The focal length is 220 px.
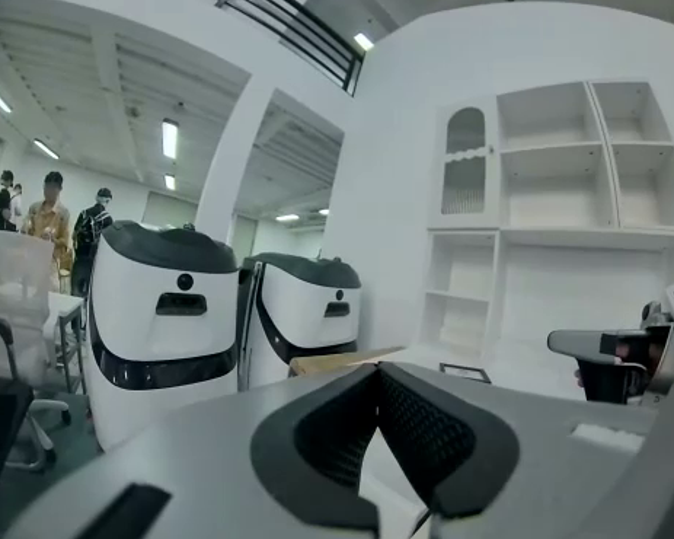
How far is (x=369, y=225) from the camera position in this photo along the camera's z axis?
1516 mm

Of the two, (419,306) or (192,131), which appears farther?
(192,131)

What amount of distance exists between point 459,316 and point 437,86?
156.3 cm

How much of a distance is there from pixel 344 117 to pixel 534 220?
6.457ft

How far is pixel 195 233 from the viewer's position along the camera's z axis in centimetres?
70.4

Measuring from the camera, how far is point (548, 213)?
0.66 metres

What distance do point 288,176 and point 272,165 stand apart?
0.42 metres

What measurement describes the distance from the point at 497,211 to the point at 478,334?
562 millimetres

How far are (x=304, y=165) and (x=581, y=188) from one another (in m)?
3.42

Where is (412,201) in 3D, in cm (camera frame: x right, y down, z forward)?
(45.3, -41.3, 123.6)

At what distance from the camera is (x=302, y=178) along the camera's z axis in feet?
12.45

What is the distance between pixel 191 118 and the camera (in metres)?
2.38

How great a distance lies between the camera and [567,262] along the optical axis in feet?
1.94

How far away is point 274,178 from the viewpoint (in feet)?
13.07

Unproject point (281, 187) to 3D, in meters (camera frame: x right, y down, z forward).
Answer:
(-1.174, -1.667, 4.362)

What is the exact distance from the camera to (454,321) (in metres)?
0.95

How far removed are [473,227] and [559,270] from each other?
1.416 feet

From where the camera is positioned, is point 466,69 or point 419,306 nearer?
point 419,306

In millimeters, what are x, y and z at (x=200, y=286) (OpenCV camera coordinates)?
(-465, 62, 714)

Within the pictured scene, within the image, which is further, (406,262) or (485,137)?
(406,262)

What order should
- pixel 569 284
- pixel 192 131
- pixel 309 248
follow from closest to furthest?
pixel 569 284 → pixel 192 131 → pixel 309 248

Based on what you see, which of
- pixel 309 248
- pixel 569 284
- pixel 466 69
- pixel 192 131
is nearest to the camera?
pixel 569 284

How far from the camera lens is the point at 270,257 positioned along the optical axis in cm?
113.5
